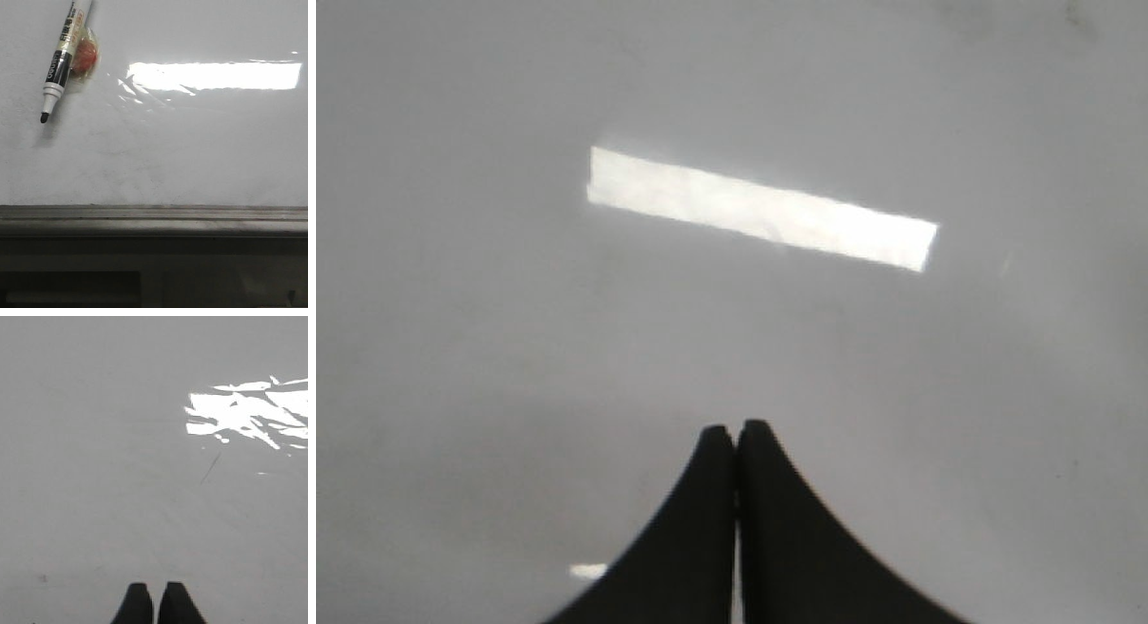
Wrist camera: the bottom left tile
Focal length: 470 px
Query: Say how the jaws should travel, in their own frame, to arrive at the bare white whiteboard near 41,417. Reply in plain English.
Result: Seen from the gripper's frame, the fingertips reach the bare white whiteboard near 41,417 by moving 52 millimetres left, 23 millimetres up and 121 millimetres forward.
Query: What lateral and vertical jog brings the TCP onto the line toward the short thin dark stroke near 210,468? Reply in plain English.
Result: Aiming the tool tip at the short thin dark stroke near 210,468 without moving forward requires 26 millimetres right and 4 millimetres up.
Query: Project the fingertip-to-short thin dark stroke near 210,468 vector onto the approach axis: how long is it? Reply in plain English.
Result: The along-axis distance from the fingertips to the short thin dark stroke near 210,468 works out to 101 millimetres.
